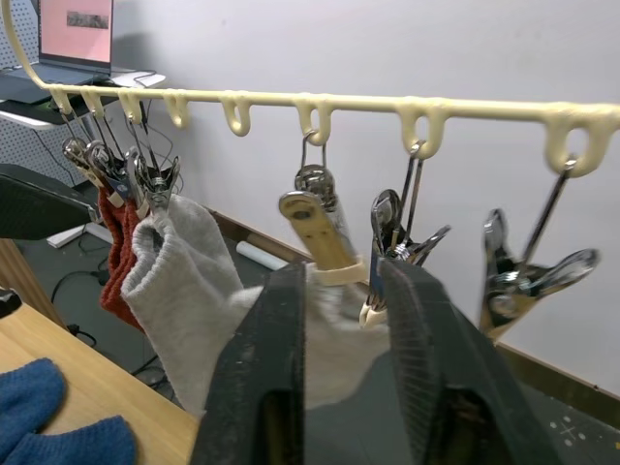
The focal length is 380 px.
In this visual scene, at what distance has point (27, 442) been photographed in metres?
0.295

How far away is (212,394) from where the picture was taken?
0.206ft

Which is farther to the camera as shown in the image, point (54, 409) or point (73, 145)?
point (54, 409)

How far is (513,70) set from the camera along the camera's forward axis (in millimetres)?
670

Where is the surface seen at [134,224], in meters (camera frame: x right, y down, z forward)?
(-0.102, -0.004, 0.216)

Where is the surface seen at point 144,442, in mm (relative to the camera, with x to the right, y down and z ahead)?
(-134, 171, 299)

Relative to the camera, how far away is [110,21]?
1.092 m

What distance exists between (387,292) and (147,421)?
30.6cm

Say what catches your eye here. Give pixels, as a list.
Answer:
- light grey sock (179, 272)
- clip (320, 228)

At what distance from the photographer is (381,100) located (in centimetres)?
12.6

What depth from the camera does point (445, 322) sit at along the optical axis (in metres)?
0.072

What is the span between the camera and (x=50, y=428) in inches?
12.15

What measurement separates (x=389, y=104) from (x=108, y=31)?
4.194ft

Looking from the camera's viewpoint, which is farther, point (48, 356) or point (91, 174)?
point (48, 356)

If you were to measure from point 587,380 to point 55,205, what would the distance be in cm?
114.4

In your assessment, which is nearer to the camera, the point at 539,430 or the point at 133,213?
the point at 539,430

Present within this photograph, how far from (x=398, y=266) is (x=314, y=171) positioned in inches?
3.44

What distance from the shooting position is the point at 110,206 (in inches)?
8.95
